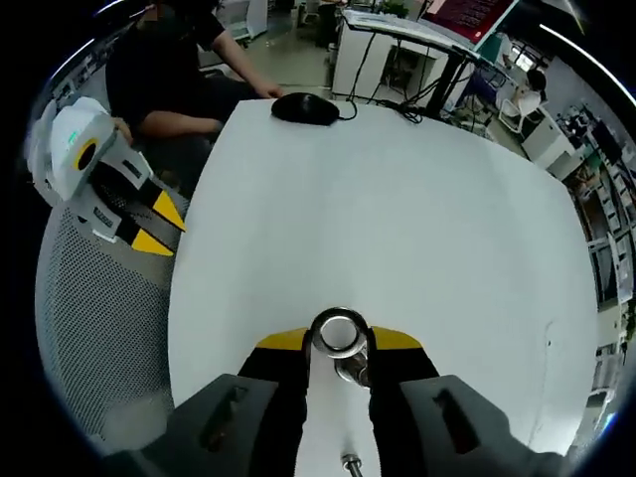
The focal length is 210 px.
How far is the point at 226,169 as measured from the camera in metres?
0.253

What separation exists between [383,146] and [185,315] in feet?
1.146

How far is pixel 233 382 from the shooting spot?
2.02 inches

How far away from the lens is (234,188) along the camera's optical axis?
0.792ft

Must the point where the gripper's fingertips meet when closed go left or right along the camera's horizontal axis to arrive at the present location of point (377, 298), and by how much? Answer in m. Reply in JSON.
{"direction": "right", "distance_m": 0.036}

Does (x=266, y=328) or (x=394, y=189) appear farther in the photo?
(x=394, y=189)

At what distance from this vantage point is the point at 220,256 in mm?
205

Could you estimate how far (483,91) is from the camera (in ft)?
4.273

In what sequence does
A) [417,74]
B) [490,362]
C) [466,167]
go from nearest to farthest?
[490,362]
[466,167]
[417,74]

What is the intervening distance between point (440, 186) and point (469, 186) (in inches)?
2.75

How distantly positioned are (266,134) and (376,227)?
0.216 meters

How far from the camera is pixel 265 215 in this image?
230 millimetres

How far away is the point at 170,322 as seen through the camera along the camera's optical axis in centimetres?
16.7

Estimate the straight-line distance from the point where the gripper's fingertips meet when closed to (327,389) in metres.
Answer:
0.098

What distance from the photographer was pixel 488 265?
23.5 cm

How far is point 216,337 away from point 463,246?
1.030ft

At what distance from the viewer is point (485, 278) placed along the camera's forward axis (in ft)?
0.743

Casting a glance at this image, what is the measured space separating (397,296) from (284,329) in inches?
4.73

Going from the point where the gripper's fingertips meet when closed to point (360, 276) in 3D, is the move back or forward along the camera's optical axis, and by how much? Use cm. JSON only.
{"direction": "forward", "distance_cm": 8.5}

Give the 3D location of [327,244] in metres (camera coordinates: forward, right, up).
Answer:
(0.223, -0.004, -0.008)

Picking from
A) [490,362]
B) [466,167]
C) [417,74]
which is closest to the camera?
[490,362]

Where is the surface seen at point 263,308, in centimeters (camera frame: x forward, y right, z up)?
(18.9, -6.6, -6.9)

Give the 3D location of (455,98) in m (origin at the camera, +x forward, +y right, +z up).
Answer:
(1.498, 1.255, 1.399)

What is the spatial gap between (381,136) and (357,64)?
184.4cm

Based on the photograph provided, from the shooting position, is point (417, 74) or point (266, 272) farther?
point (417, 74)

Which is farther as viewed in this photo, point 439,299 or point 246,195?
point 246,195

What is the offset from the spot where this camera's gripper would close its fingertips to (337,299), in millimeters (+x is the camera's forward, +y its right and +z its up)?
(73, -5, -6)
